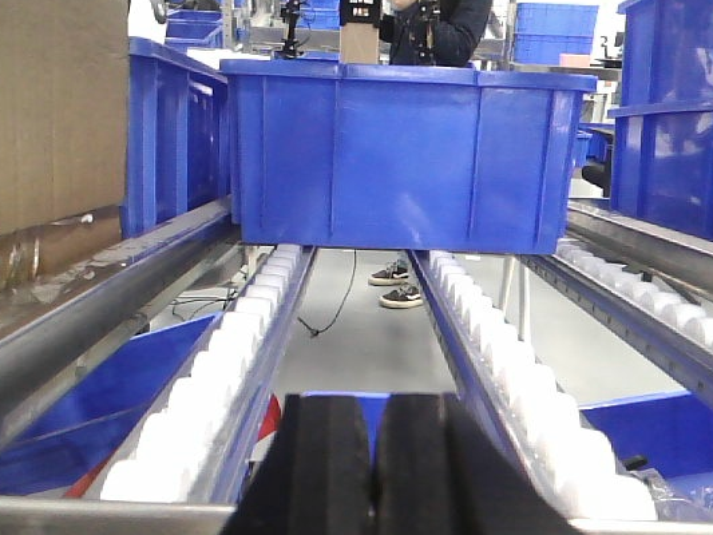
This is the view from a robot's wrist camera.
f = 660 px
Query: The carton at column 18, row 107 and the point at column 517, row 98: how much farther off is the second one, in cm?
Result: 27 cm more distance.
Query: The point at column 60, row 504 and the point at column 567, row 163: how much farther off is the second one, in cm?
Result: 47 cm more distance.
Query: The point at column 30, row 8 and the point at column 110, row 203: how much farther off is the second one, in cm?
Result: 13 cm more distance.
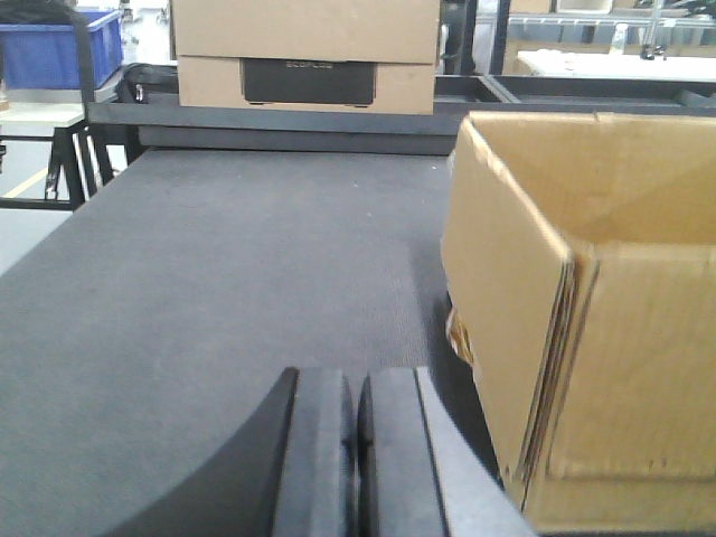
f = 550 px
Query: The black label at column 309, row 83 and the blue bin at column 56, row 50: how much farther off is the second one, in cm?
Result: 50 cm more distance.
